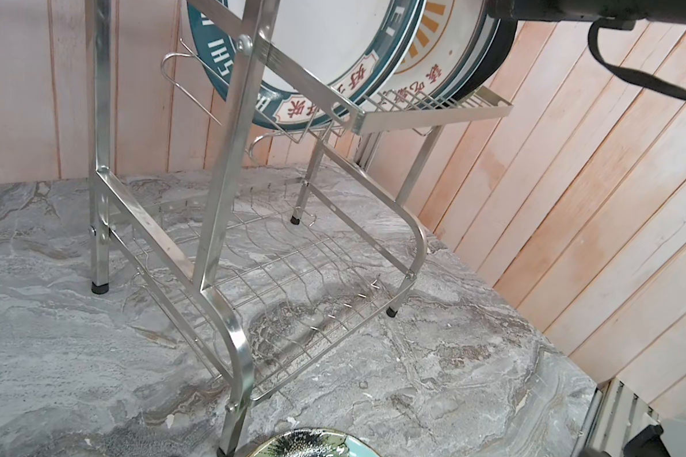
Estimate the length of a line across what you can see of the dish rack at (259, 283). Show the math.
Physical size ≈ 45.5 cm
Opposite edges: (86, 26), (397, 310)
Size in the image = √((397 - 86)² + (310 - 26)²) = 421 px
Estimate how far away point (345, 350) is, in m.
0.51
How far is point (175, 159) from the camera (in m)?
0.64
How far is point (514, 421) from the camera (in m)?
0.54
